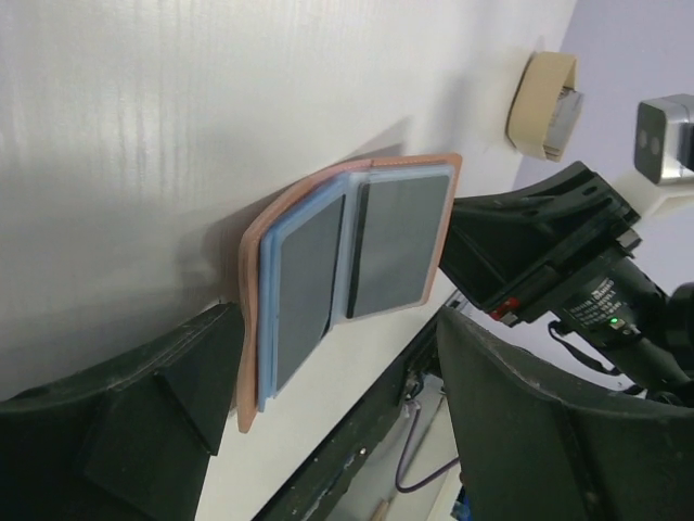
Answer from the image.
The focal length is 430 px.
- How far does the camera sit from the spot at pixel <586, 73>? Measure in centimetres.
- Roughly 63.7 cm.
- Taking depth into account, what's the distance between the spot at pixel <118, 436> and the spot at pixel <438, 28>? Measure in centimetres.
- I'd say 24.9 cm.
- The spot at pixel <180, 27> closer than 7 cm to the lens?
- no
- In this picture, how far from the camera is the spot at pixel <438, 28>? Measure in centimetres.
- Estimated at 23.8 cm.
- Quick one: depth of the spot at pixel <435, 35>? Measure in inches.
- 9.3 in, roughly.
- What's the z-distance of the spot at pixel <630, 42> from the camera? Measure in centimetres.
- The depth is 59.9 cm.
